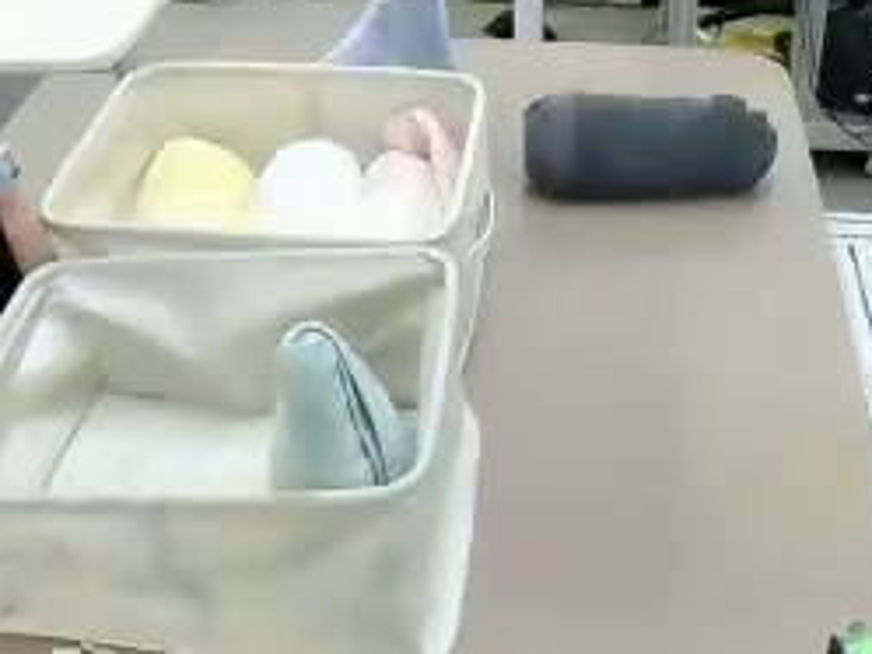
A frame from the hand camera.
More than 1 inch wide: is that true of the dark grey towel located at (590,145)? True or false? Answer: True
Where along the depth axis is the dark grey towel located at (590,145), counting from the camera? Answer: It's roughly 101.0 centimeters from the lens.
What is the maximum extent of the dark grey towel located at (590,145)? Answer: I make the dark grey towel located at (590,145) about 20.8 centimeters.
